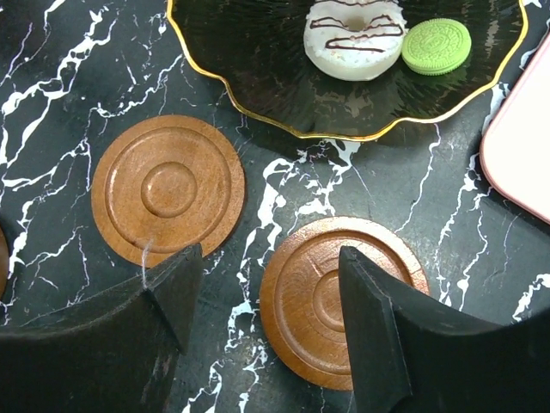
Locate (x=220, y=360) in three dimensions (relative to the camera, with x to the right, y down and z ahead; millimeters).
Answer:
(-36, 103, 248)

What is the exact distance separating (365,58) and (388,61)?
1.8cm

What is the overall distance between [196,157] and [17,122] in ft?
0.491

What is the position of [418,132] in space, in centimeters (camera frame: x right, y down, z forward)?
(10.3, -5.3, 26.5)

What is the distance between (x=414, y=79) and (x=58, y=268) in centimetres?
28.7

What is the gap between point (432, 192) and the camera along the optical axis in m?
0.256

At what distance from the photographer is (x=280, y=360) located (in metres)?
0.244

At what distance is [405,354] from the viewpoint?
7.4 cm

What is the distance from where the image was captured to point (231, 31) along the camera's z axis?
0.280 metres

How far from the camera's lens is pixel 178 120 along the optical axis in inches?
10.65

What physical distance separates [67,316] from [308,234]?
18.2 cm

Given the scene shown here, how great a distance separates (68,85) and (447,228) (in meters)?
0.304

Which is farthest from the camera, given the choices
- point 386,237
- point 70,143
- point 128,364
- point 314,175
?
point 70,143

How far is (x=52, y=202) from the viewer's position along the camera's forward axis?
27.9cm

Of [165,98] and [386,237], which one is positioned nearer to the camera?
[386,237]

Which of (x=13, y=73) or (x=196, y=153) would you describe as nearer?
(x=196, y=153)

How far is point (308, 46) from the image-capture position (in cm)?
25.3

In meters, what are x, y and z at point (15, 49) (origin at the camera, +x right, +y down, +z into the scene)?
(-0.209, -0.127, 0.306)

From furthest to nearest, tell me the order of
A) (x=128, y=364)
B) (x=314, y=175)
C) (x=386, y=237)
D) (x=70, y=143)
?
1. (x=70, y=143)
2. (x=314, y=175)
3. (x=386, y=237)
4. (x=128, y=364)

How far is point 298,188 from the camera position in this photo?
0.869ft

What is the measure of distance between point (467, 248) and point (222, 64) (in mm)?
209

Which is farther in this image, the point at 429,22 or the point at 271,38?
the point at 271,38

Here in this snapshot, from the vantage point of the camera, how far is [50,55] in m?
0.302
